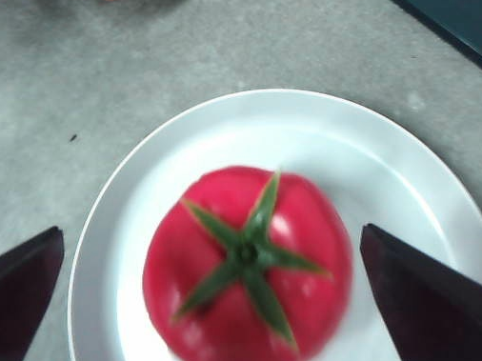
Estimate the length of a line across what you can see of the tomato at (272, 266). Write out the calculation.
Actual span ≈ 7.3 cm
Edges: (145, 266), (351, 266)
Apparent span = 351 - 145 = 206 px
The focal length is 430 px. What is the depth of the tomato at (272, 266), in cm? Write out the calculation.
Distance = focal length * actual span / apparent span = 430 * 7.3 / 206 = 15.2 cm
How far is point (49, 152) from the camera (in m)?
0.258
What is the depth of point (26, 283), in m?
0.102
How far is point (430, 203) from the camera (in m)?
0.188
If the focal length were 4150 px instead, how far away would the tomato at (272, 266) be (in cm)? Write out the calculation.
Distance = focal length * actual span / apparent span = 4150 * 7.3 / 206 = 147.1 cm
